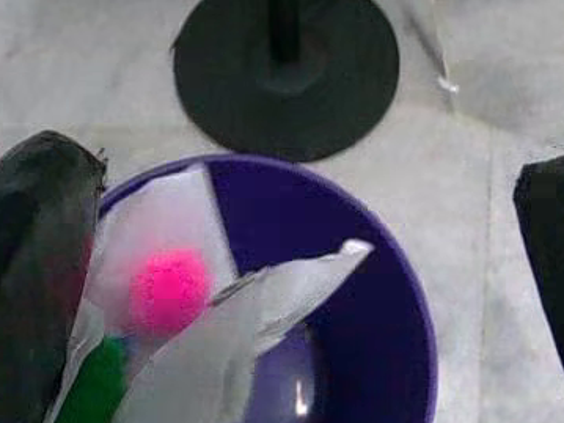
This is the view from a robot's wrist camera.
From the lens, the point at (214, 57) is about 80.7 cm away.
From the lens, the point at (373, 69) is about 78.9 cm away.
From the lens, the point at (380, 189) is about 76.9 cm away.
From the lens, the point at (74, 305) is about 9.6 cm away.
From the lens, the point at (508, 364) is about 71.3 cm away.
